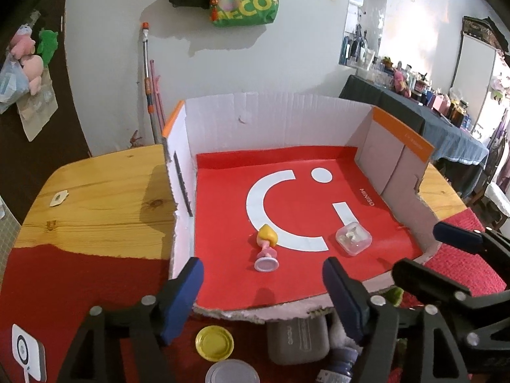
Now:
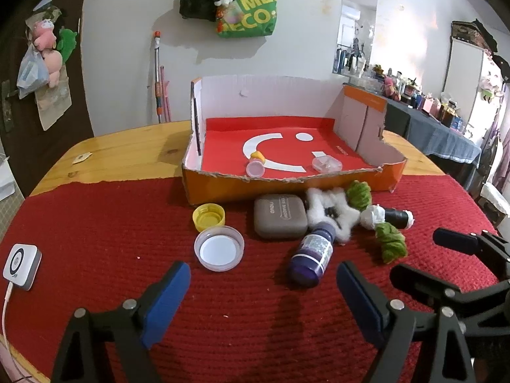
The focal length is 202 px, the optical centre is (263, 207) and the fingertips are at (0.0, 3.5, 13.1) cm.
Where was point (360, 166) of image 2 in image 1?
[390, 233]
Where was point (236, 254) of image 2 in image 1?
out of view
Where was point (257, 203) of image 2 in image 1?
[271, 330]
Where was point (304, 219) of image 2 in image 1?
[326, 345]
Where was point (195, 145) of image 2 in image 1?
[183, 214]
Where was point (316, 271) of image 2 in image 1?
out of view
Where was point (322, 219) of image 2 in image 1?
[345, 342]
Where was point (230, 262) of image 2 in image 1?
out of view
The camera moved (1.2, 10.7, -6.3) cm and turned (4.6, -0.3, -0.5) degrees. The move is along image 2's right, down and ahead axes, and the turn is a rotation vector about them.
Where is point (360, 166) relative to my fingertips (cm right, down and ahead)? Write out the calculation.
Match in image 1: (390, 233)
Lens distortion: noticeable, but triangulation still works here
Without the rotation = (390, 233) rotated by (-4.6, 0.3, 0.5) degrees = (393, 251)
Shift in y = 251 - 166 = 85 px
Pixels from centre = 251 - 207 = 44 px
Depth = (focal length × move down - pixels from centre × move ahead) / shift = (202 × 10.7 - 44 × (-6.3)) / 85 = (2161.4 - (-277.2)) / 85 = 2438.6 / 85 = 28.7 cm
Right of the camera ≈ 15.4 cm
Down from the camera ≈ -6.5 cm
Offset = (right, down, depth) - fingertips = (15.4, -6.5, 28.7) - (0.0, 3.5, 13.1) = (15.4, -10.0, 15.6) cm
Would the fingertips close on that exact spot? no
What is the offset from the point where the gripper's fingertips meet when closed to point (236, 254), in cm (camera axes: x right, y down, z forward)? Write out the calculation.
Match in image 1: out of view, so can't triangulate
Depth ≈ 16.0 cm
Right of the camera = (x - centre x) × depth / focal length = (236 - 263) × 16.0 / 202 = -2.1 cm
Down from the camera = (y - centre y) × depth / focal length = (254 - 207) × 16.0 / 202 = 3.7 cm
Offset = (right, down, depth) - fingertips = (-2.1, 3.7, 16.0) - (0.0, 3.5, 13.1) = (-2.1, 0.2, 2.9) cm
Would the fingertips close on that exact spot? no
